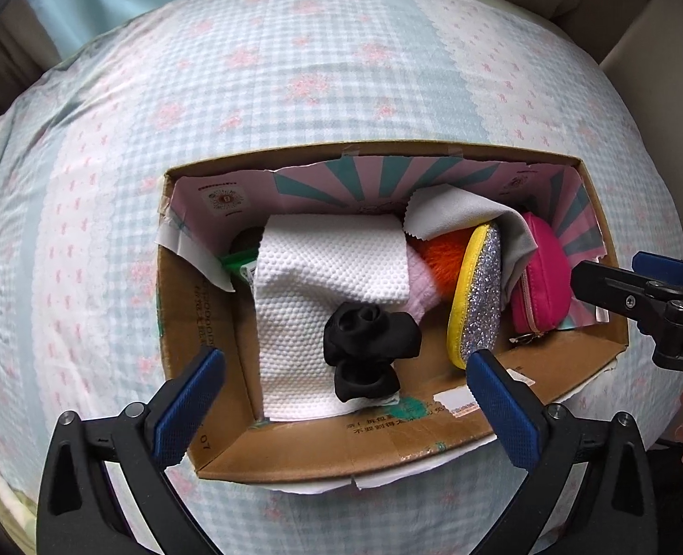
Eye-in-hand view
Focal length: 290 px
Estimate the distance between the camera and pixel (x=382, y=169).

16.9 centimeters

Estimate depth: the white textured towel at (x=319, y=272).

16.6 centimeters

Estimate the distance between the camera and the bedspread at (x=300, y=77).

26.8 centimeters

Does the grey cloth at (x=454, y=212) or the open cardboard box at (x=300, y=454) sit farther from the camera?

the grey cloth

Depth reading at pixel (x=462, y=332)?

15.8 centimeters

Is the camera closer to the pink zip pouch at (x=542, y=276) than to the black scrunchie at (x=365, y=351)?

no

